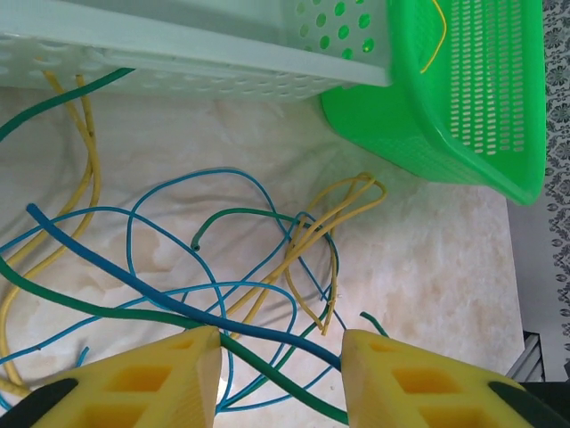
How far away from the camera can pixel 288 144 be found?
0.26m

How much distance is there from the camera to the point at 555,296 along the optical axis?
58.7 centimetres

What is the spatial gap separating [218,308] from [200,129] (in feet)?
0.35

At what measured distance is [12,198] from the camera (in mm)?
148

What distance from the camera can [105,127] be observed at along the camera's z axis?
0.574 feet

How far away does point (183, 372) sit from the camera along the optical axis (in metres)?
0.07

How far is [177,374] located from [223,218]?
0.15 metres

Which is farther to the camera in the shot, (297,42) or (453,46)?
(453,46)

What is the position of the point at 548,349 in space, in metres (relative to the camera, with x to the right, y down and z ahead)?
(0.470, 0.232, 0.605)

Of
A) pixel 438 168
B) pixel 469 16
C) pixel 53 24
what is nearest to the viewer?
pixel 53 24

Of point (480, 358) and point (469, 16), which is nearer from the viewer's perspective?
point (469, 16)

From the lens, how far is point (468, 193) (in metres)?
0.46

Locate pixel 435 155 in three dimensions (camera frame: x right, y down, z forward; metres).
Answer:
(0.114, -0.045, 0.255)

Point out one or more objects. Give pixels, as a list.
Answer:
- thick blue cable [135,284]
- green cable [90,308]

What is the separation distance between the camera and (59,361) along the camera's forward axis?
6.10 inches

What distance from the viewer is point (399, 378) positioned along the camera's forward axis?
70mm

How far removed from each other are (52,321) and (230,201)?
0.364 feet

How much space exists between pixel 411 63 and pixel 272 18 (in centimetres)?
11.8
